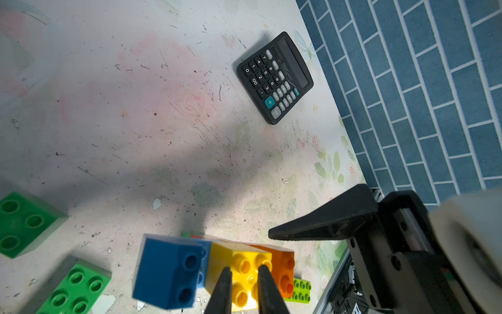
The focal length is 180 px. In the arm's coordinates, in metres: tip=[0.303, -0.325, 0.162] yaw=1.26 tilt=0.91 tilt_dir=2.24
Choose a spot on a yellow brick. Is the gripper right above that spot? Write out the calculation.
Yellow brick: at (241, 256)
Where the gripper would land: (236, 264)
Offset right in the picture ≈ 0.004 m
Offset up in the picture ≈ 0.003 m
Picture right, in the arm's axes = (cos(yaw), sin(yaw)) = (cos(1.26), sin(1.26)) = (0.306, 0.952)
Picture up, in the arm's axes = (-sin(yaw), cos(yaw)) = (-0.952, 0.306)
Move = offset right × picture right + offset up × picture up = 0.004 × (0.306, 0.952) + 0.003 × (-0.952, 0.306) = (-0.002, 0.005) m
New position = tip + move = (0.303, -0.325) + (-0.002, 0.005) = (0.301, -0.320) m
Length of the move = √((-0.002)² + 0.005²) = 0.005 m
Lined up (within 0.02 m)? 0.005 < 0.02, so yes
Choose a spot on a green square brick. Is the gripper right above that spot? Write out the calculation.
Green square brick: at (77, 292)
Where the gripper would land: (236, 264)
Offset right in the picture ≈ -0.080 m
Offset up in the picture ≈ -0.032 m
Picture right, in the arm's axes = (cos(yaw), sin(yaw)) = (cos(1.26), sin(1.26)) = (0.306, 0.952)
Picture up, in the arm's axes = (-sin(yaw), cos(yaw)) = (-0.952, 0.306)
Move = offset right × picture right + offset up × picture up = -0.080 × (0.306, 0.952) + (-0.032) × (-0.952, 0.306) = (0.006, -0.086) m
New position = tip + move = (0.303, -0.325) + (0.006, -0.086) = (0.309, -0.411) m
Length of the move = √(0.006² + (-0.086)²) = 0.086 m
Lined up (within 0.02 m)? 0.086 ≥ 0.02, so no
